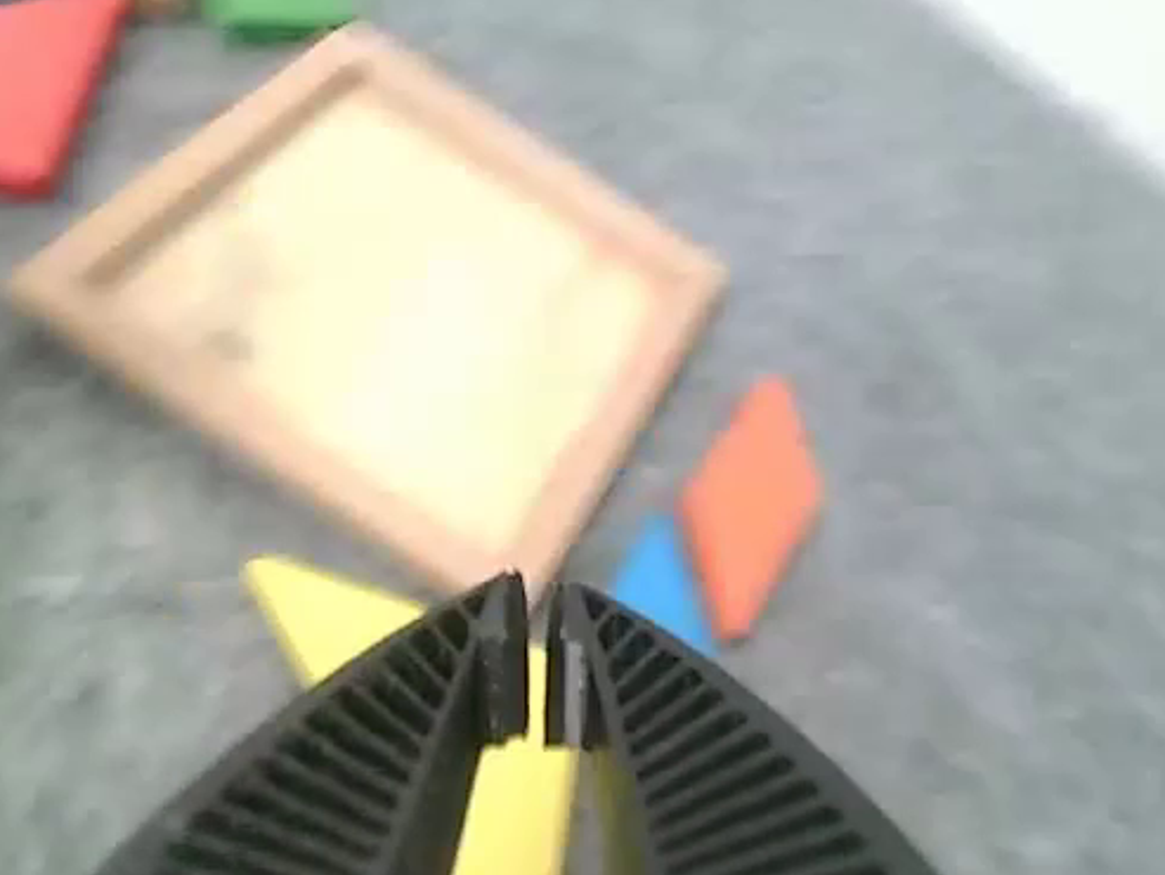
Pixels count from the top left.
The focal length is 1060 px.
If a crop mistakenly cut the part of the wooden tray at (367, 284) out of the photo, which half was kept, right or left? right
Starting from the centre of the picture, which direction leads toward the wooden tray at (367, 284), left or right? left
